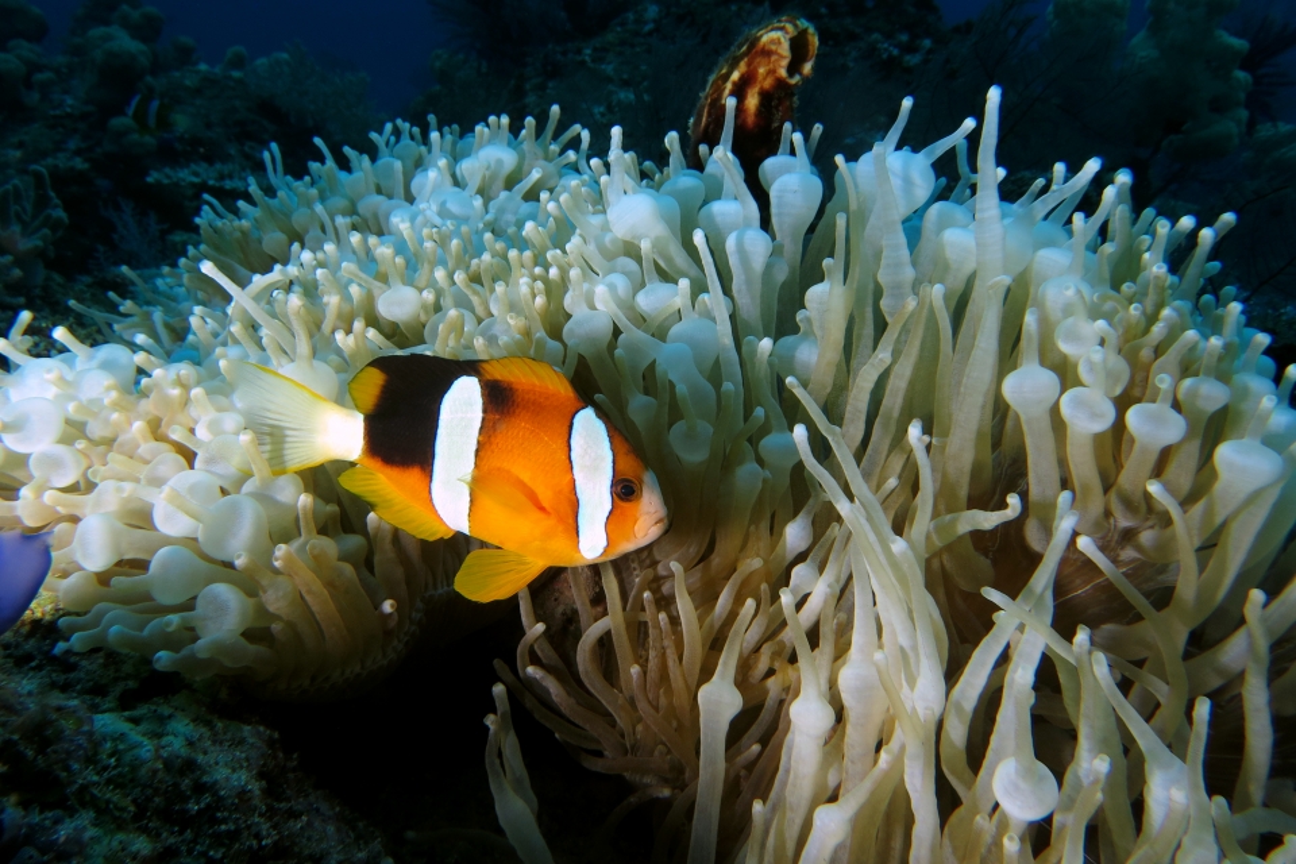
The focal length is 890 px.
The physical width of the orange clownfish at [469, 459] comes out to 48 mm.
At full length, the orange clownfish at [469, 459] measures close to 97 mm.
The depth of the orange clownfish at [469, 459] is 184 mm.
